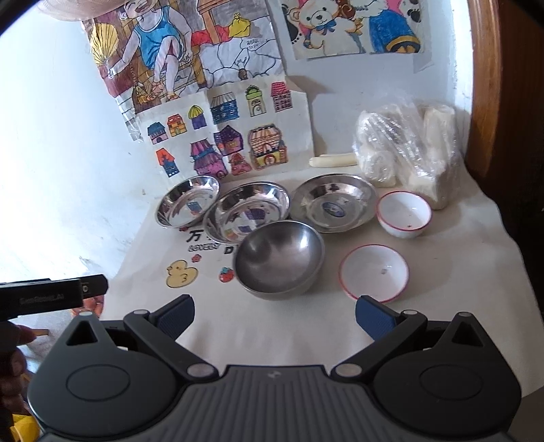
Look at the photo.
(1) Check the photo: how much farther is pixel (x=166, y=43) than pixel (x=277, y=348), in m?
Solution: 0.048 meters.
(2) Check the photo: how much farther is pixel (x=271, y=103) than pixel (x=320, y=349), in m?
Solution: 0.170 meters.
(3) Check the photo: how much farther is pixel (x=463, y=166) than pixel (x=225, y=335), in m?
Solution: 0.098 meters.
